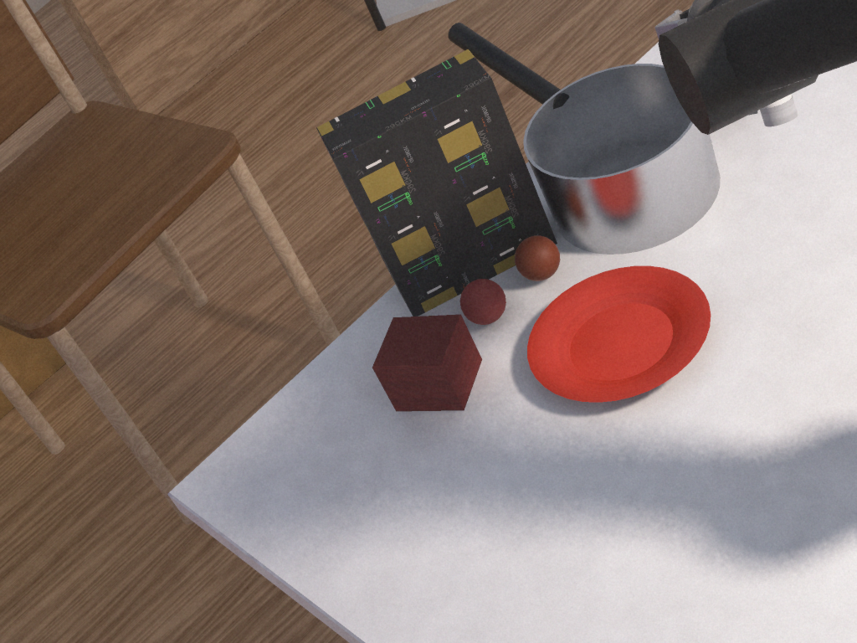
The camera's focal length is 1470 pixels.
Quick one: depth of the plate at (618, 334)?
4.3 ft
How far from the plate at (618, 334) is the box at (438, 181)?
0.7 ft
How far away from the viewer does the box at (438, 181) sit?
4.4 ft
Give me the depth of the ball at (483, 301).
4.4 ft
